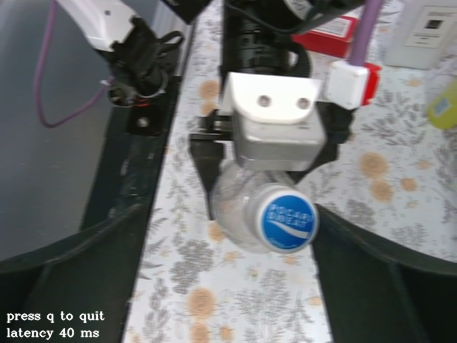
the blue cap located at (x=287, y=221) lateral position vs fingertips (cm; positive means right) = +2.7
